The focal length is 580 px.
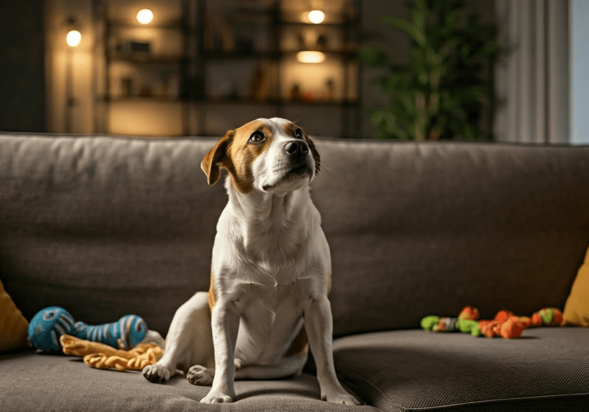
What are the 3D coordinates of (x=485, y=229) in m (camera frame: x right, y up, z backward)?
(0.61, -0.07, -1.85)

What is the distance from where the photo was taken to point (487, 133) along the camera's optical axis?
5.08 m

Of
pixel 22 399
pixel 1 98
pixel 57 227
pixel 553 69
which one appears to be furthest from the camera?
pixel 1 98

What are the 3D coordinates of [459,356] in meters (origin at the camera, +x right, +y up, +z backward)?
(0.39, -0.35, -1.36)

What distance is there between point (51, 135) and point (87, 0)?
420 centimetres

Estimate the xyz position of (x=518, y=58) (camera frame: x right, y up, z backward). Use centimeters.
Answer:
(156, 102, -406)

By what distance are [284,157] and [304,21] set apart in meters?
4.66

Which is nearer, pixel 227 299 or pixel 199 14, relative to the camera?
pixel 227 299

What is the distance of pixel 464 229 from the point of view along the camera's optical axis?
185 centimetres

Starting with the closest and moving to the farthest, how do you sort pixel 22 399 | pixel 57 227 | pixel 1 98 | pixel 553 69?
pixel 22 399 → pixel 57 227 → pixel 553 69 → pixel 1 98

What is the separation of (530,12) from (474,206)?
8.71 ft

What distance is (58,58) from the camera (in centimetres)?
553

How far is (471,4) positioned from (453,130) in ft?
6.37

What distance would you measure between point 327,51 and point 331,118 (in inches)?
26.6

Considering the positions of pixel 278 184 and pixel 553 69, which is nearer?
pixel 278 184

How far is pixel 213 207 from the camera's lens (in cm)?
175

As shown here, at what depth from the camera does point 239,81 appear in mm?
5662

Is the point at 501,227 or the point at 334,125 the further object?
the point at 334,125

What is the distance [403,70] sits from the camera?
4.26 m

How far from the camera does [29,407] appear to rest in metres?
1.09

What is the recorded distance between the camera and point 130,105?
18.4 feet

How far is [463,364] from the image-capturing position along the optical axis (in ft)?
4.29

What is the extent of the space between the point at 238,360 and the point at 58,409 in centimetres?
45
